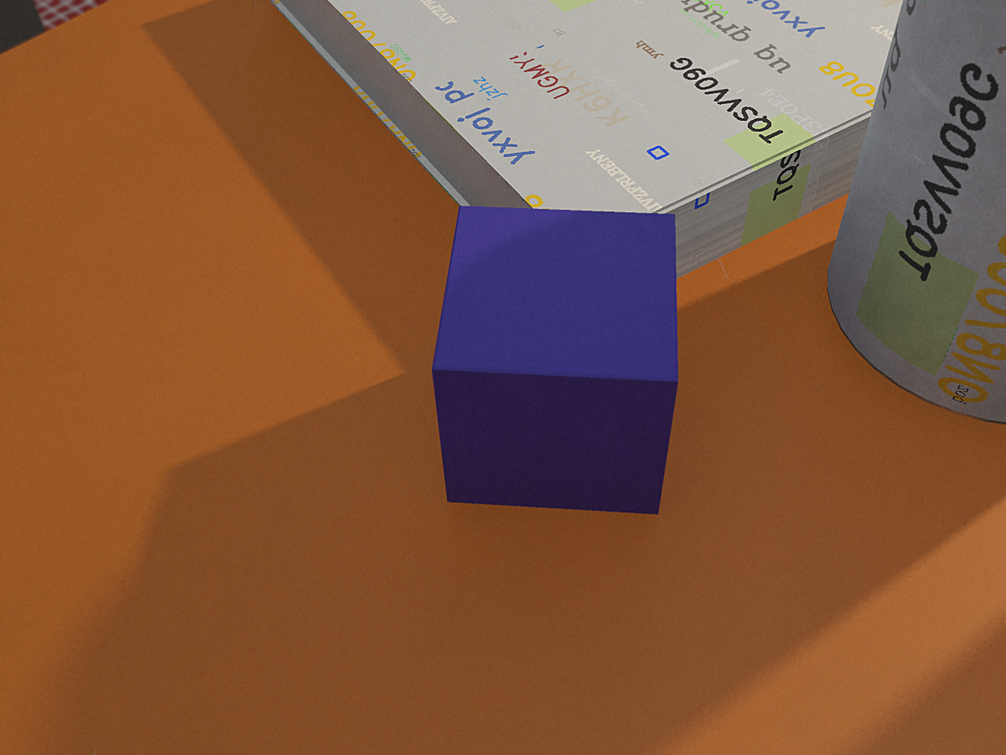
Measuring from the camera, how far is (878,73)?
279 mm

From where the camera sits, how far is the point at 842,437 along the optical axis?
0.781 feet

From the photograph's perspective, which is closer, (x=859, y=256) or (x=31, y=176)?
(x=859, y=256)

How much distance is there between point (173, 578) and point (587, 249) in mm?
105

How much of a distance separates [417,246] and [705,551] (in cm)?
11.0

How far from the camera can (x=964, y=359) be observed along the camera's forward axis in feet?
0.737

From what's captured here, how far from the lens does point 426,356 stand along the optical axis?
256 millimetres

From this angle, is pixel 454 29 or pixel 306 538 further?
pixel 454 29

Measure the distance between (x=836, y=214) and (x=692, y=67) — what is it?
0.053 metres

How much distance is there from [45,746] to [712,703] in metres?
0.121

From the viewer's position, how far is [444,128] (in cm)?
28.0

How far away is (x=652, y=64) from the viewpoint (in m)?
0.284

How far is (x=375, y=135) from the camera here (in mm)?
309

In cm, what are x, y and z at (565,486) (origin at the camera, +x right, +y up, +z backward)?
(1.3, -2.2, -22.1)

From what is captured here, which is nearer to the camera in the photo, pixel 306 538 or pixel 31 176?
pixel 306 538

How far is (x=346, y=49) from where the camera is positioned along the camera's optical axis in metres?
0.318

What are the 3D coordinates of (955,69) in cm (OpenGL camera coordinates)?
(7.8, 5.3, -19.0)
